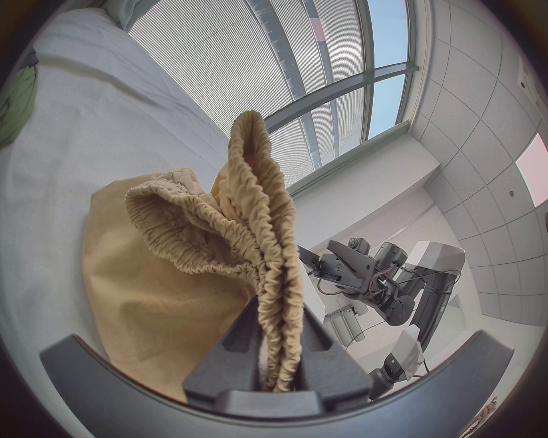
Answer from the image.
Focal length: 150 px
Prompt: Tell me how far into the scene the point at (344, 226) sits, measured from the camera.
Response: 182.1 cm

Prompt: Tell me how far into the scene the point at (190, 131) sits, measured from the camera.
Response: 46.0 cm

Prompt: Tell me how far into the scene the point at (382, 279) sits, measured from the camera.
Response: 23.1 cm

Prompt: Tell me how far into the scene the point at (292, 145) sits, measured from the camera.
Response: 147.8 cm

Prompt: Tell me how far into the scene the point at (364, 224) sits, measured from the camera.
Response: 208.9 cm

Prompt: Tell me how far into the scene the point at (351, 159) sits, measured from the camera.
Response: 185.1 cm

